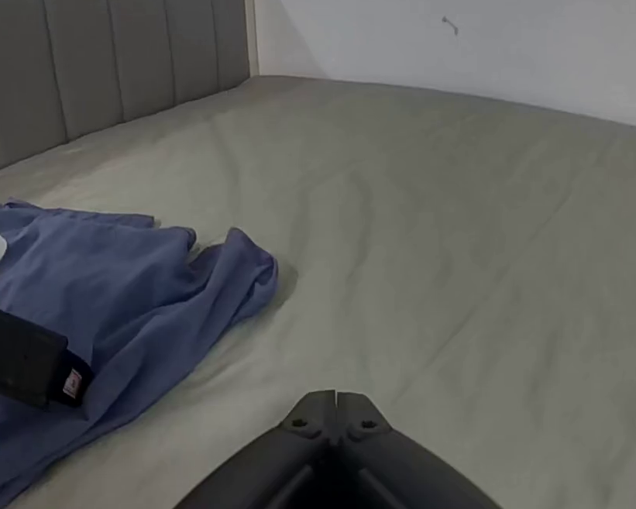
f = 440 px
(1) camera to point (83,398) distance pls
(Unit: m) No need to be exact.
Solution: ~0.27m
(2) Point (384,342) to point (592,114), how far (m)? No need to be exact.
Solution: ~0.90m
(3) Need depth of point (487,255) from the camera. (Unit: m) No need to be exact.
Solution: ~0.41m
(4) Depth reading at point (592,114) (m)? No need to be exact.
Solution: ~0.88m
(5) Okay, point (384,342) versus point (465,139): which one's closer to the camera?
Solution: Point (384,342)
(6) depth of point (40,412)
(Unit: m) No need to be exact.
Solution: ~0.26m
